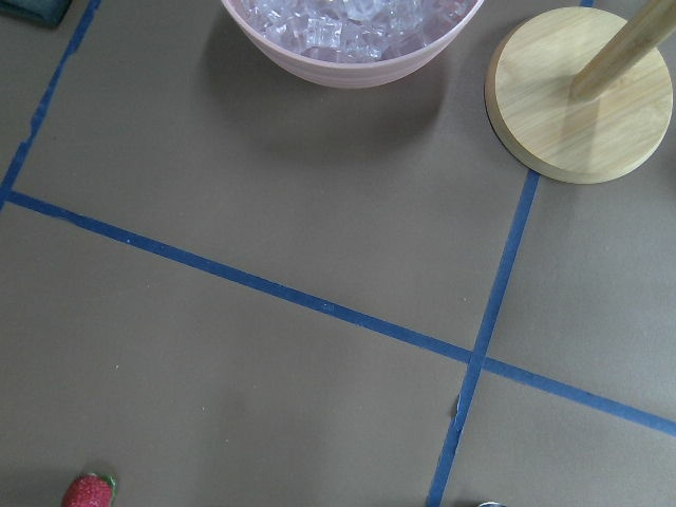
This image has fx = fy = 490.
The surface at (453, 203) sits 39.1 cm from the camera.
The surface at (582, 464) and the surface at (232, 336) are 27.8 cm apart.
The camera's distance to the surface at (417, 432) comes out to 36.4 cm.
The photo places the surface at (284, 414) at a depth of 36.6 cm.
